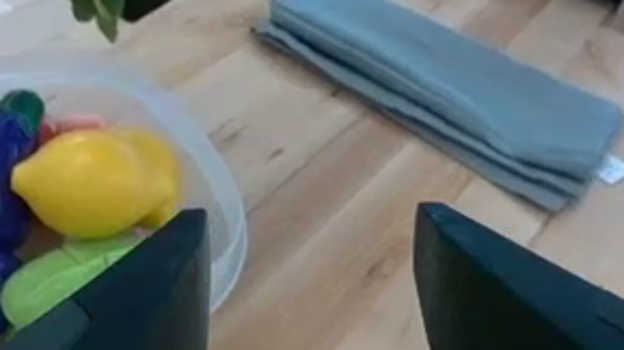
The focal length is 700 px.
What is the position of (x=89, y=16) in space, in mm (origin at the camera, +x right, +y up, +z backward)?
(-88, 63, -267)

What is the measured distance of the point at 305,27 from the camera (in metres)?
0.47

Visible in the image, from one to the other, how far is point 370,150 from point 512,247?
1.083 ft

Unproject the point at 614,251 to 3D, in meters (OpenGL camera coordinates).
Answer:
(0.162, -0.040, -0.400)

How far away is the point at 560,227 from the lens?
0.41m

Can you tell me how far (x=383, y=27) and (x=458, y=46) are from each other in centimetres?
5.6

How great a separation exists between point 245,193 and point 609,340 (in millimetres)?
311

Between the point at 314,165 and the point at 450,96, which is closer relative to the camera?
the point at 314,165

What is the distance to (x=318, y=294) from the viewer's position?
33.4 cm

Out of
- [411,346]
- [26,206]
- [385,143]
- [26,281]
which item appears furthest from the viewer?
[385,143]

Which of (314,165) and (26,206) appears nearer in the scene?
(26,206)

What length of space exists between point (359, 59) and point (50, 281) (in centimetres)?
27.1

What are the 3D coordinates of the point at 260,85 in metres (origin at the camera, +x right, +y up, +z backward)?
(-0.034, 0.058, -0.444)

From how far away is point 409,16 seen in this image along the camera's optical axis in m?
0.52

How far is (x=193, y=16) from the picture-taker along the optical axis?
49.0 centimetres

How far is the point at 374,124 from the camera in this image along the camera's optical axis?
0.44 m

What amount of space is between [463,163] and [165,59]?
19.7cm

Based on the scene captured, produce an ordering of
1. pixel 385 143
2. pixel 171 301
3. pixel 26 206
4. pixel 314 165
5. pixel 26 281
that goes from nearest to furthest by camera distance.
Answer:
pixel 171 301 → pixel 26 281 → pixel 26 206 → pixel 314 165 → pixel 385 143

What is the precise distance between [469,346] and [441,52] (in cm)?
42.3

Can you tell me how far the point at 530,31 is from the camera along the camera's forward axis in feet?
1.88

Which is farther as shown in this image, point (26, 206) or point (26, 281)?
point (26, 206)

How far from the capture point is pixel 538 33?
0.57 metres

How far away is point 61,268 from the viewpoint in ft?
0.84
